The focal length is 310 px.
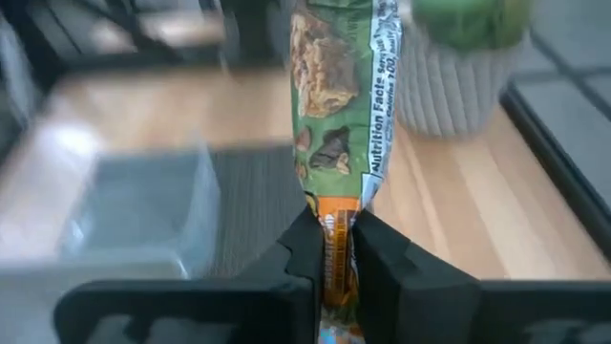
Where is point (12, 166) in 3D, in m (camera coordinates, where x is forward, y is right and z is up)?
(0.427, -0.410, 0.005)

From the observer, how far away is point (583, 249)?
11.72 inches

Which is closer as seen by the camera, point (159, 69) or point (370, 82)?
point (370, 82)

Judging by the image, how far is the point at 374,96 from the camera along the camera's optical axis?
0.277ft

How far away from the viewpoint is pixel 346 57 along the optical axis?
82 mm

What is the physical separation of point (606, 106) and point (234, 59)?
200.9 cm

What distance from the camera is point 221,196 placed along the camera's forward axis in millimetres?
371

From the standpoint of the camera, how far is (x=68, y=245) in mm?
341

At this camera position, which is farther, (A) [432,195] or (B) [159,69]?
(B) [159,69]

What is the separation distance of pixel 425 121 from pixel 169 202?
1.082 feet

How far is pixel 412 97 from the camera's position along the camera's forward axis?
1.237 feet

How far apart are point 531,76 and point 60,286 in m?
2.25

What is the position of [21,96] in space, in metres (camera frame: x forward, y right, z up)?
(0.480, -0.448, 0.116)

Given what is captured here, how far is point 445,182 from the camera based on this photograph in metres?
0.36

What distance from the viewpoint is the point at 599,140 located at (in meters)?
1.45

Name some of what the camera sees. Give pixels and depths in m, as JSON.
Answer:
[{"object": "granola bar", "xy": [333, 114], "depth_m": 0.086}]

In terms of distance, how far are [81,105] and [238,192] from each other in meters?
0.34

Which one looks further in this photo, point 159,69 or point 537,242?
point 159,69
